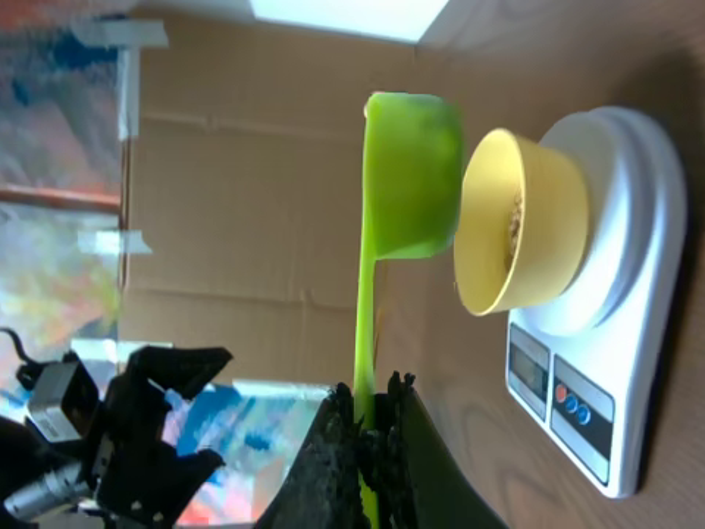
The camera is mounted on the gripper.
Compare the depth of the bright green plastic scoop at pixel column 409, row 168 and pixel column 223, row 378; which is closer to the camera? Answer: the bright green plastic scoop at pixel column 409, row 168
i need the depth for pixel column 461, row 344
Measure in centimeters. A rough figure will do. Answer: 57 cm
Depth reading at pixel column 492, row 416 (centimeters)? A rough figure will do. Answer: 46 cm
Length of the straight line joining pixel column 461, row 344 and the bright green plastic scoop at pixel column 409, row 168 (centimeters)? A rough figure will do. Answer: 48 cm
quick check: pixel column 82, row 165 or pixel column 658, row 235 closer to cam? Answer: pixel column 658, row 235
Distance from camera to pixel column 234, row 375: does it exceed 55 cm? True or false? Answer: true
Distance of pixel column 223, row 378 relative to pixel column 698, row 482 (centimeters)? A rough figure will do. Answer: 103 cm
